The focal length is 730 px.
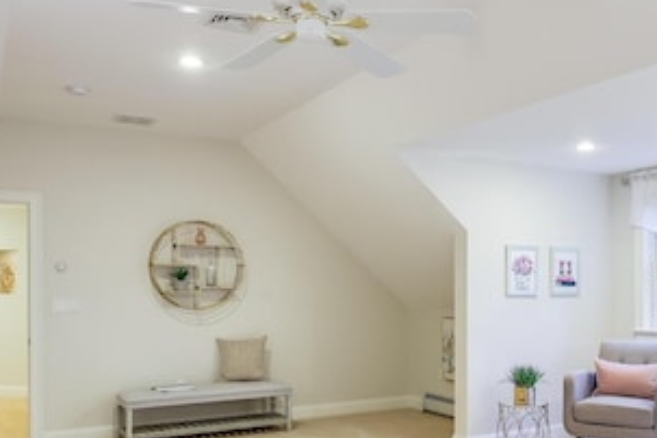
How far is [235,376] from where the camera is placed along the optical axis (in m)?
6.48

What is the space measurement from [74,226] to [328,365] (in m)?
2.53

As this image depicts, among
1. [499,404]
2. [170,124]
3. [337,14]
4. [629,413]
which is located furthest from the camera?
[170,124]

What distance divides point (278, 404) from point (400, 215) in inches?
84.1

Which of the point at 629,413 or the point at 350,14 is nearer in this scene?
the point at 350,14

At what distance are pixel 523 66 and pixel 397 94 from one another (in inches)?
43.6

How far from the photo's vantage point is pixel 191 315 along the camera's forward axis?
6.56 metres

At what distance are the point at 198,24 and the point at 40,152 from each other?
9.22 ft

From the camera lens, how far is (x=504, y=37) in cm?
358

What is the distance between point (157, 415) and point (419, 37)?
403cm

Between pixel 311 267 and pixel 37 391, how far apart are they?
251 centimetres

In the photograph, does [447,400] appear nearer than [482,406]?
No

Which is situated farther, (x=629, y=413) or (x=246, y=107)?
(x=246, y=107)

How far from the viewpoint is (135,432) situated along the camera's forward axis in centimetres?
593

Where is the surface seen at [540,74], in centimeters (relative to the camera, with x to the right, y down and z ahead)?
(104, -70, 352)

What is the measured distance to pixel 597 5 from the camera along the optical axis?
9.97ft

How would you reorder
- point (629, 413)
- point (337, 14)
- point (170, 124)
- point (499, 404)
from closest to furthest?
point (337, 14)
point (629, 413)
point (499, 404)
point (170, 124)

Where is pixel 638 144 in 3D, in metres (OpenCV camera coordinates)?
(2.06, -0.50, 4.67)

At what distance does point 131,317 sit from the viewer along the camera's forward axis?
250 inches

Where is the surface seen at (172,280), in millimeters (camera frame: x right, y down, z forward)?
(-1301, 549, 6484)

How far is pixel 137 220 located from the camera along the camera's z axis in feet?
21.1

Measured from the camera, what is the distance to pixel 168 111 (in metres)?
5.76

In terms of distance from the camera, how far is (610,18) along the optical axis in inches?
119
